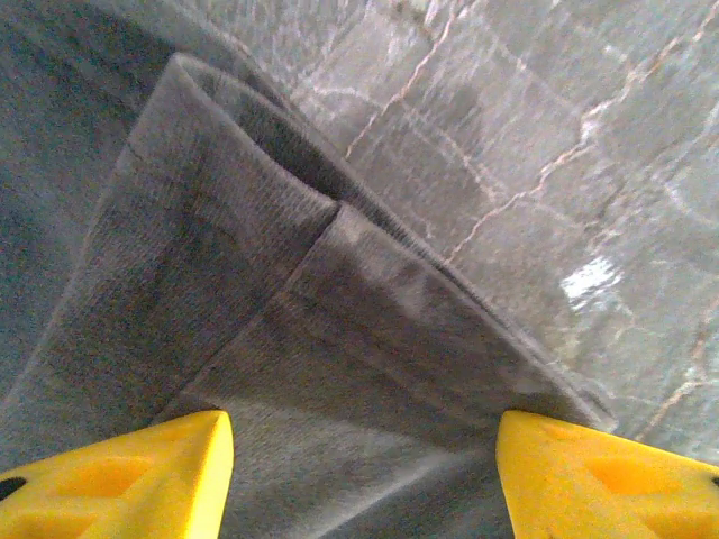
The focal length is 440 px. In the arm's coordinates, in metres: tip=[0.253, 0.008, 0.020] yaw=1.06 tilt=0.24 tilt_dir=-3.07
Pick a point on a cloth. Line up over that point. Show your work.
Cloth: pixel (245, 283)
Where the gripper would land: (365, 430)
Error right in the image ~ -0.022 m
Error up in the image ~ 0.033 m
Image right, in the arm's axes = (cos(yaw), sin(yaw)) = (cos(1.06), sin(1.06)) = (0.489, 0.872)
Image up, in the arm's axes = (-sin(yaw), cos(yaw)) = (-0.872, 0.489)
Move = error right * image right + error up * image up = -0.022 * (0.489, 0.872) + 0.033 * (-0.872, 0.489) = (-0.040, -0.003) m
Goal = tip + move = (0.253, 0.008) + (-0.040, -0.003) = (0.213, 0.005) m
Length of the move = sqrt((-0.040)**2 + (-0.003)**2) = 0.040 m
Lined up before the move (within 0.02 m)? 0.040 >= 0.02, so no
